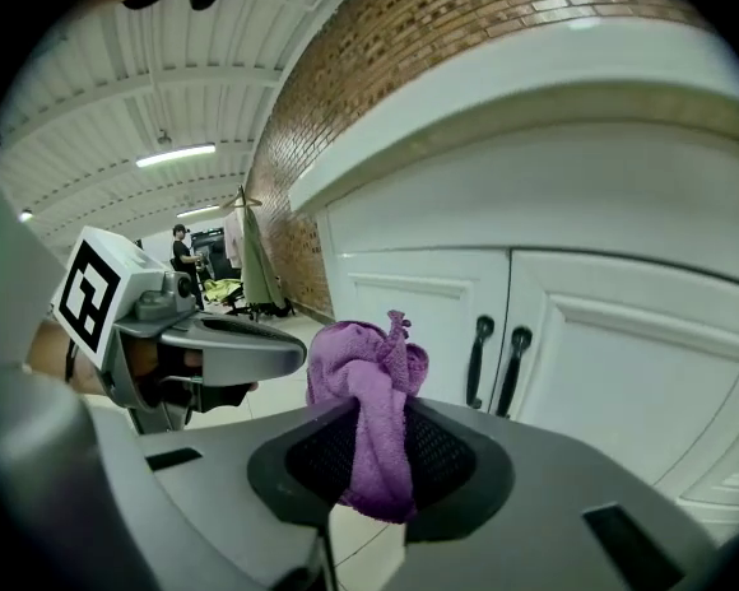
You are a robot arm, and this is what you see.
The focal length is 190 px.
Query: what depth is the cloth near 375,408 at
Report lengths in cm. Round it. Use a full sentence.
Result: The distance from the camera to the cloth near 375,408 comes out to 9 centimetres.
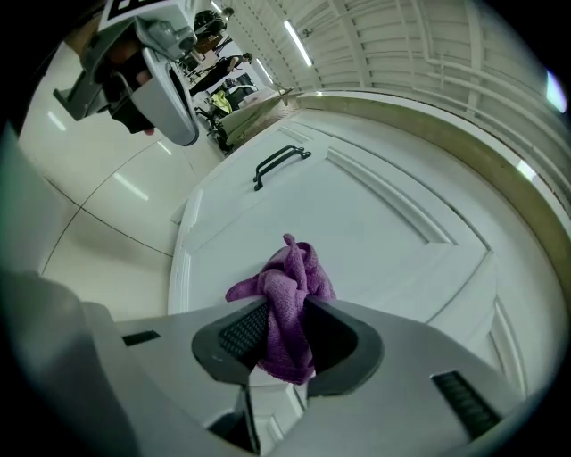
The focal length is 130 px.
Query: what depth is the point at 285,285 at
Report lengths in cm. Round it. Use a full sentence.
Result: The distance from the camera to the point at 285,285 comes out to 10 centimetres.
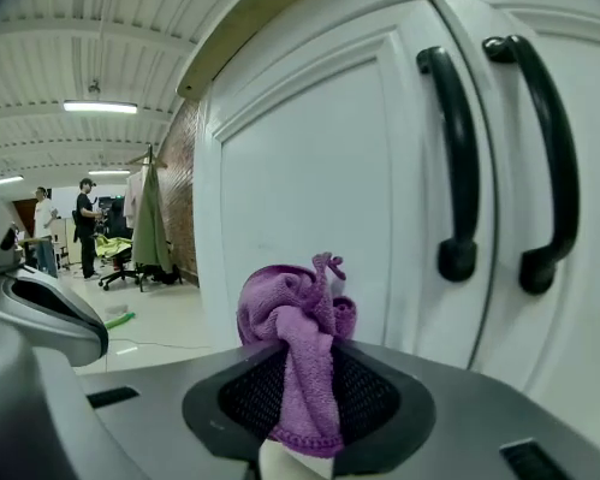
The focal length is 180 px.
Query: what depth is the point at 411,191 at
Report lengths in cm. Round it. Use a full sentence.
Result: The distance from the camera to the point at 411,191 comes out to 8 centimetres.
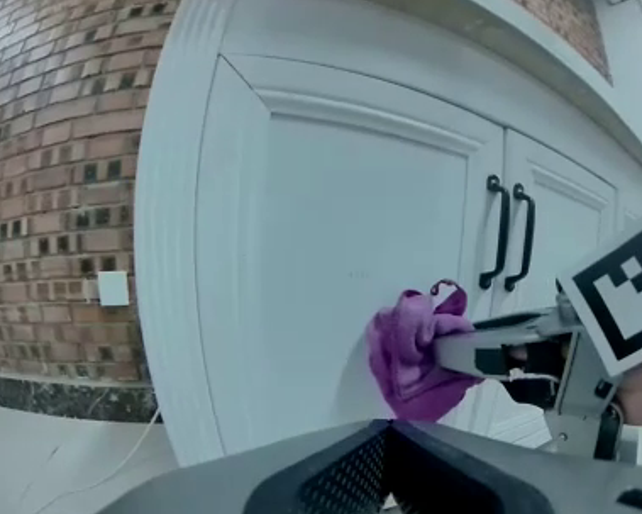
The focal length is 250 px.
Query: what depth is the cloth near 419,353 at
Report lengths in cm. Round it. Use a full sentence.
Result: The distance from the camera to the cloth near 419,353 comes out to 19 centimetres.
